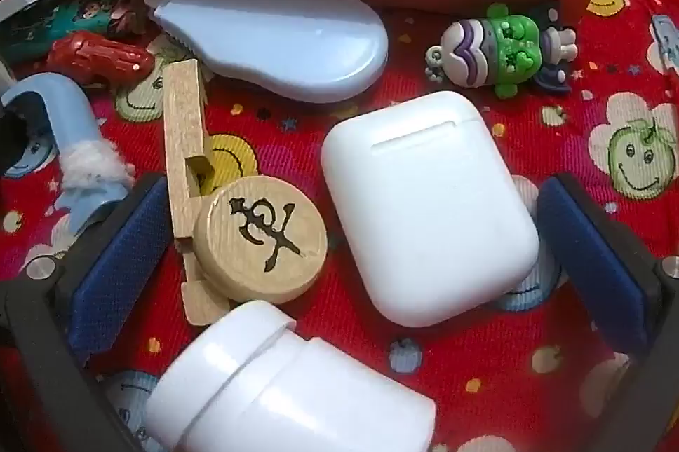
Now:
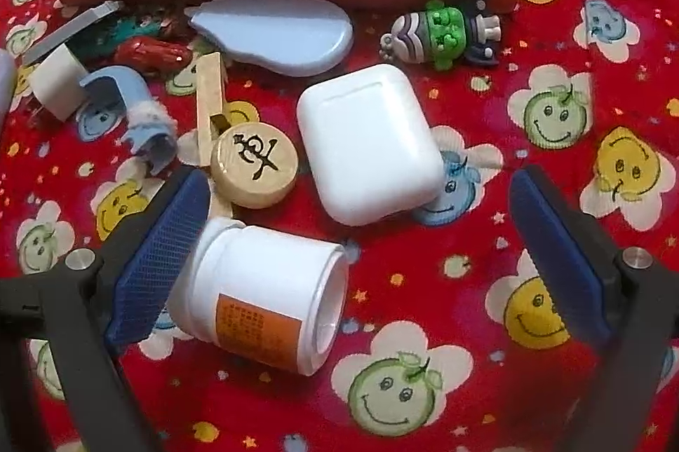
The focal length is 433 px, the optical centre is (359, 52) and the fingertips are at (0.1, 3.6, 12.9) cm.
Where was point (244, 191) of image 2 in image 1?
[252, 290]
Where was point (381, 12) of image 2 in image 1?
[417, 14]
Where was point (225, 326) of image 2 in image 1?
out of view
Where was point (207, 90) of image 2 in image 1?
[179, 116]
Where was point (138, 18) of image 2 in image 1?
[81, 6]
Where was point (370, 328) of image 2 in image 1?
[443, 449]
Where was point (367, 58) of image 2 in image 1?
[410, 79]
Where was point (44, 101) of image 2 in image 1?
out of view
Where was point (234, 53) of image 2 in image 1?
[217, 64]
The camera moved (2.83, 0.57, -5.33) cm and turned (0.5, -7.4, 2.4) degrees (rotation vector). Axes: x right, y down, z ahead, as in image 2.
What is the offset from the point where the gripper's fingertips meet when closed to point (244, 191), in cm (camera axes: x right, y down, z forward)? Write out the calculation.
Match in image 1: (252, 290)
Lens distortion: too large to triangulate
Depth: about 13.3 cm
Right of the camera: about -3.8 cm
Down from the camera: about 4.5 cm
From the fingertips = (right, down, depth) - fingertips = (-3.8, 4.5, 13.3) - (0.1, 3.6, 12.9) = (-3.9, 0.9, 0.4) cm
Would the fingertips close on that exact spot? maybe
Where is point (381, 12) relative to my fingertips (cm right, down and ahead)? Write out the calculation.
Match in image 1: (417, 14)
Lens distortion: small
With the camera's turn undone = (417, 14) rotated by (-0.5, 7.4, -2.4) degrees = (474, 13)
Disparity in x = 474 - 381 = 93 px
Pixels from centre = 474 - 359 = 115 px
Depth = (focal length * move right - pixels from centre * move ahead) / disparity = (433 * 2.83 - 115 * (-5.33)) / 93 = (1225.39 - (-612.95)) / 93 = 1838.34 / 93 = 19.8 cm
Right of the camera = (x - centre x) * depth / focal length = (381 - 359) * 19.8 / 433 = 1.0 cm
Down from the camera = (y - centre y) * depth / focal length = (12 - 52) * 19.8 / 433 = -1.8 cm
From the fingertips = (right, down, depth) - fingertips = (1.0, -1.8, 19.8) - (0.1, 3.6, 12.9) = (0.9, -5.4, 6.9) cm
Would the fingertips close on that exact spot? no
